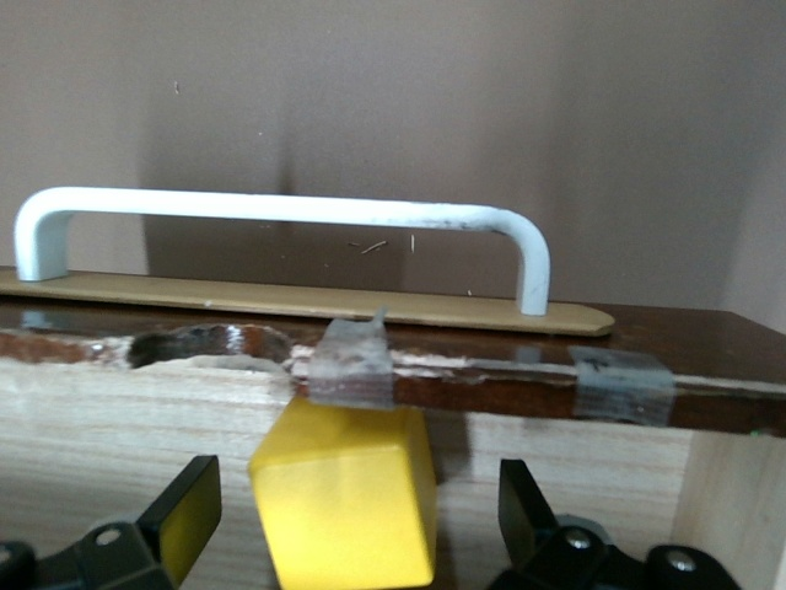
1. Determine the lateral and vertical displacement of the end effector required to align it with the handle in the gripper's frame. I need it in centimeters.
Adjust 10.0 centimetres to the left and 8.7 centimetres up.
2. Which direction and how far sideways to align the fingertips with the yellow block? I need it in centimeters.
From here, 0.5 centimetres to the left.
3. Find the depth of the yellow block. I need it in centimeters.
Roughly 14.0 centimetres from the viewpoint.
